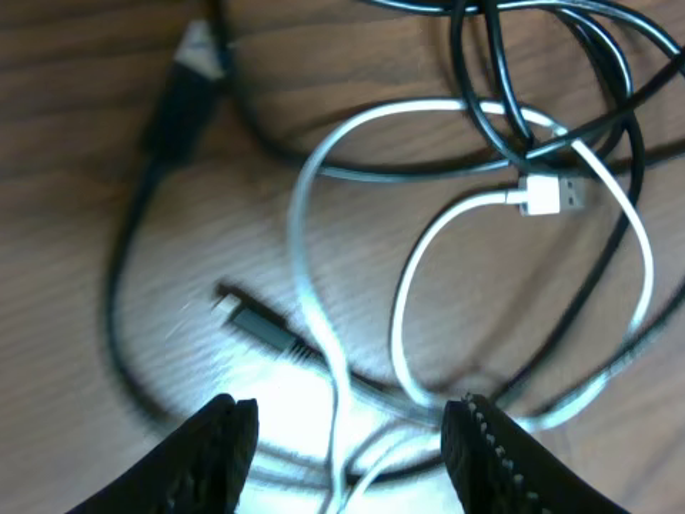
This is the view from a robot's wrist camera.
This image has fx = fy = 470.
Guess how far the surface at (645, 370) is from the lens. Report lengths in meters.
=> 0.209 metres
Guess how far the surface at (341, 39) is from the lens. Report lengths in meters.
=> 0.146 metres
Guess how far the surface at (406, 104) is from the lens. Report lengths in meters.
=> 0.154 metres
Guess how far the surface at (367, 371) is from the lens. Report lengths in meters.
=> 0.171 metres
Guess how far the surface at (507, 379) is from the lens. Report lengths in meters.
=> 0.189 metres
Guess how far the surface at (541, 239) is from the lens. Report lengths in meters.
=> 0.180 metres
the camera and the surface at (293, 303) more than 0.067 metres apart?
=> yes
